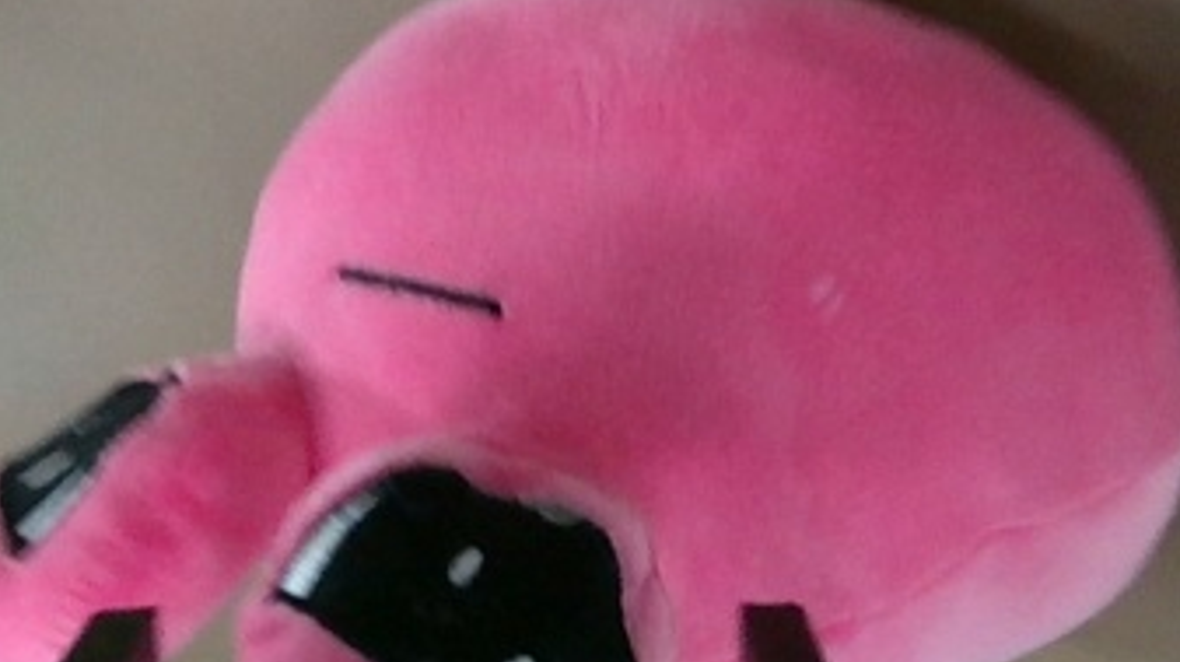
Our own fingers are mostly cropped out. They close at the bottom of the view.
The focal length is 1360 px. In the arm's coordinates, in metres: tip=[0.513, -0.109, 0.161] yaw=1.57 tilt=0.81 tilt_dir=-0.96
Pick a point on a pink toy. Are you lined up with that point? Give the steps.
Pink toy: pixel (737, 334)
Spot straight below the gripper: (464, 641)
Error right in the image ≈ -0.002 m
Error up in the image ≈ 0.007 m
Image right, in the arm's axes = (cos(yaw), sin(yaw)) = (cos(1.57), sin(1.57)) = (0.001, 1.000)
Image up, in the arm's axes = (-sin(yaw), cos(yaw)) = (-1.000, 0.001)
Move = error right × image right + error up × image up = -0.002 × (0.001, 1.000) + 0.007 × (-1.000, 0.001) = (-0.007, -0.002) m
Target = tip + move = (0.513, -0.109) + (-0.007, -0.002) = (0.506, -0.111) m
Distance to move = √((-0.007)² + (-0.002)²) = 0.007 m
Lined up (within 0.02 m)? 0.007 < 0.02, so yes
